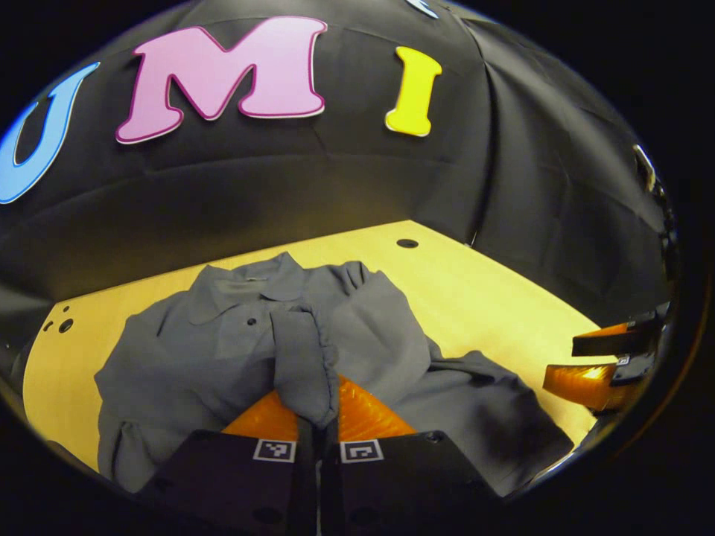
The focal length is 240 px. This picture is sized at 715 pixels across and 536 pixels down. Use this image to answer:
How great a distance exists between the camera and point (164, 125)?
0.703 ft

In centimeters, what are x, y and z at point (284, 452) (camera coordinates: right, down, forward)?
(-2.0, 6.8, 5.2)

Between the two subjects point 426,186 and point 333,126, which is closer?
point 333,126

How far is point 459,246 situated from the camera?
2.025 ft

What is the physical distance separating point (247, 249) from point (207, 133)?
0.29m

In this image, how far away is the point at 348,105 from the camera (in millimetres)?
368

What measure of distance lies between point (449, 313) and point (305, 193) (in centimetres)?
37.6

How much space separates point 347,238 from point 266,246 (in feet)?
0.64

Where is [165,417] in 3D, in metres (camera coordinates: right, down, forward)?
(-0.191, 0.180, 0.138)

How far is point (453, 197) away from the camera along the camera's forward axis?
665mm

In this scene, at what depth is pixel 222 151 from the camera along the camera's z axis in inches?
12.21

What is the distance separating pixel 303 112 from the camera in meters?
0.34

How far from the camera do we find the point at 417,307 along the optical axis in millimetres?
372

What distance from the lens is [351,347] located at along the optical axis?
0.824 ft

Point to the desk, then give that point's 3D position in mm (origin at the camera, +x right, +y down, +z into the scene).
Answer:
(485,298), at (249, 62, 411)

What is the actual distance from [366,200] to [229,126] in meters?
0.36

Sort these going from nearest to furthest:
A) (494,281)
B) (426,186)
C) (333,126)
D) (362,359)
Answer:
(362,359)
(333,126)
(494,281)
(426,186)

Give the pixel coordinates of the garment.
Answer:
[202, 357]

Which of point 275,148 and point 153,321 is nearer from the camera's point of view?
point 153,321
